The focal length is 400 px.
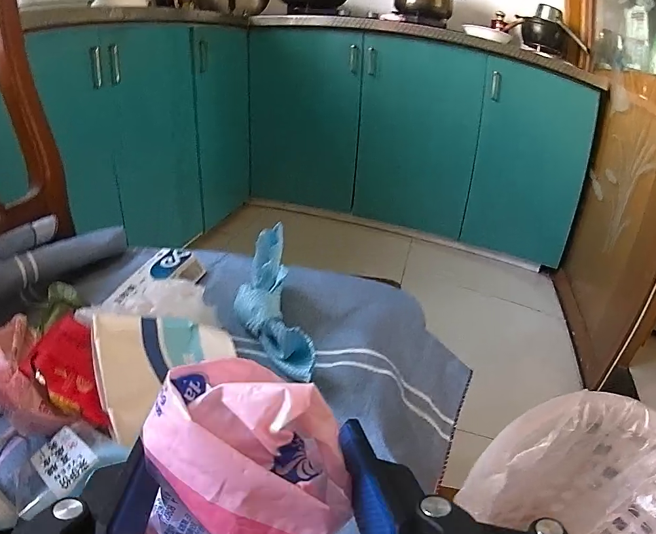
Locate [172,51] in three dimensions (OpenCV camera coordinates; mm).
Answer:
(-392, -614, 940)

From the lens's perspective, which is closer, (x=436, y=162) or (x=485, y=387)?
(x=485, y=387)

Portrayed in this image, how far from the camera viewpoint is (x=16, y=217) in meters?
0.333

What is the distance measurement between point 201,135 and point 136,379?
44.68 inches

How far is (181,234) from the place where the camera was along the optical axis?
1.196 metres

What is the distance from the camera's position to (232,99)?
132.1 cm

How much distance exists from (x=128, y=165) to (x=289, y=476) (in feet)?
3.247

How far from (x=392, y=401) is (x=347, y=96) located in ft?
4.241

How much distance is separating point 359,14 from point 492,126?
78.8 cm

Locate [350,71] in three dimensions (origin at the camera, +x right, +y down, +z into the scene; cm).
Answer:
(10.3, -68.9, 129.9)

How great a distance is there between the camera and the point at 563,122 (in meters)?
1.160

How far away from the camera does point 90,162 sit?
764 mm

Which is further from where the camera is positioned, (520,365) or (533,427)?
(520,365)

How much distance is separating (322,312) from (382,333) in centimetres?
5.3

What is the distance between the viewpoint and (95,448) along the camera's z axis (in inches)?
6.12

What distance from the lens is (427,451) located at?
26.7 cm

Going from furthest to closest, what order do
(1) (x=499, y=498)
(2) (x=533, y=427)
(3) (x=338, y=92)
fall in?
1. (3) (x=338, y=92)
2. (2) (x=533, y=427)
3. (1) (x=499, y=498)

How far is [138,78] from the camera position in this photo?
848 millimetres

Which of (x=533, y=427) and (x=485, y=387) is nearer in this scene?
(x=533, y=427)

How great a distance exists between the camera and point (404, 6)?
1314 mm

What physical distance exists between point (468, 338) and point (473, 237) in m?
0.531

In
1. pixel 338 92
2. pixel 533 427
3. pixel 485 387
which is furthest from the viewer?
pixel 338 92

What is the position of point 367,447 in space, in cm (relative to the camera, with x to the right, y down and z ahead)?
(1.2, 4.6, 9.8)
